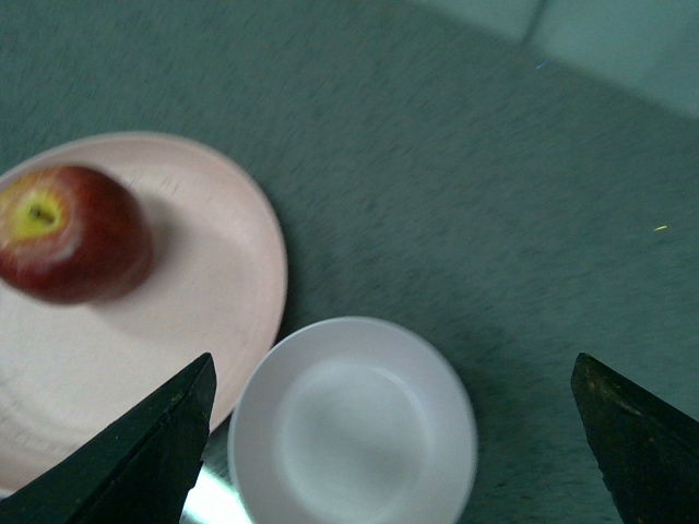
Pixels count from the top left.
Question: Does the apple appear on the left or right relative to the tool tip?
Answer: Looks like left.

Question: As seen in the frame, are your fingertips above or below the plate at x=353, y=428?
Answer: The fingertips appear above the plate at x=353, y=428 in the frame.

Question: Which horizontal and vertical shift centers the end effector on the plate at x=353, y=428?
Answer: 0.6 cm left and 14.3 cm down, roughly.

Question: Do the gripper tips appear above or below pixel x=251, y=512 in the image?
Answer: In the image, the gripper tips are above pixel x=251, y=512.

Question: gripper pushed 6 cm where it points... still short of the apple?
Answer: yep

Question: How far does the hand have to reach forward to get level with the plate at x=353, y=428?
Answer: 10.0 cm or so.

